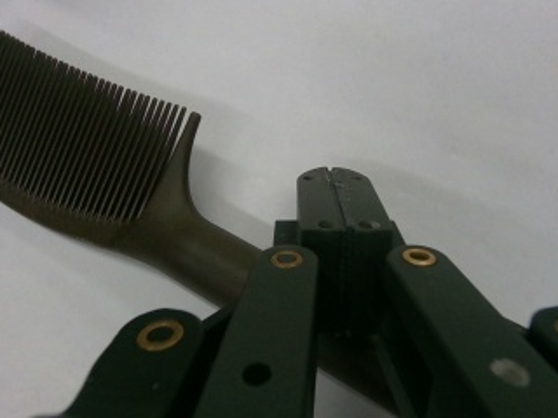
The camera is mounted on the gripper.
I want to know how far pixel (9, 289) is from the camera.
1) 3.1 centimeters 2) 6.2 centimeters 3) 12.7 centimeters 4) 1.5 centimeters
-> 3) 12.7 centimeters
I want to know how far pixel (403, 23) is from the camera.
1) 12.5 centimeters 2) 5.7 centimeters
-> 1) 12.5 centimeters
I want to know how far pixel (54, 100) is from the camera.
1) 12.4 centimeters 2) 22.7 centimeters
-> 1) 12.4 centimeters
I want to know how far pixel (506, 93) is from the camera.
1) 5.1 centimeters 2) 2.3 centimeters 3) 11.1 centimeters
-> 3) 11.1 centimeters
